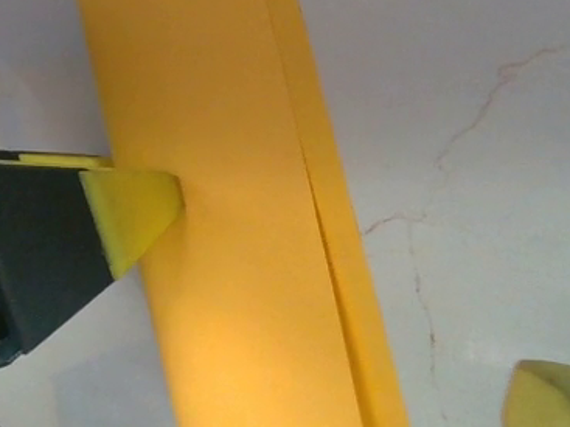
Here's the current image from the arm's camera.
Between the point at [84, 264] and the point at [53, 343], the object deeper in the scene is the point at [53, 343].
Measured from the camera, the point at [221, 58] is 21.1 centimetres away.
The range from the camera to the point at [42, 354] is 44.0 centimetres.
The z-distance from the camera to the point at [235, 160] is 21.7 centimetres.
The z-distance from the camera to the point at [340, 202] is 19.0 centimetres.
